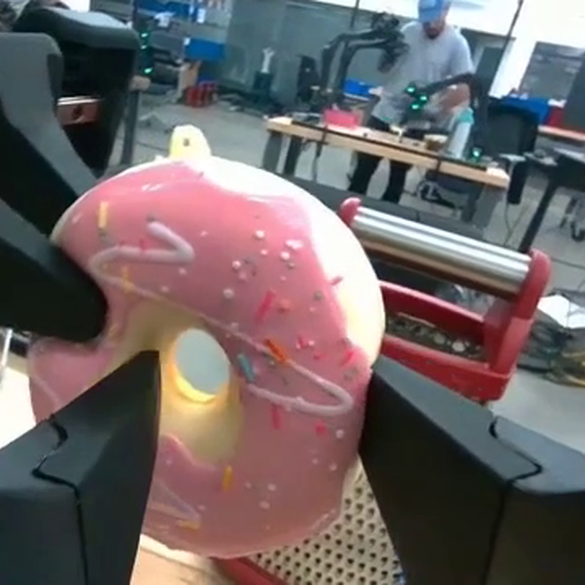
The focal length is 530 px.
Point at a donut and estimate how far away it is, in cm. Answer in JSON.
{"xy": [215, 252], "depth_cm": 9.1}
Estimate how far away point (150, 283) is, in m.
0.097
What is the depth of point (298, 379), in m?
0.090
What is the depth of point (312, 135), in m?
2.942
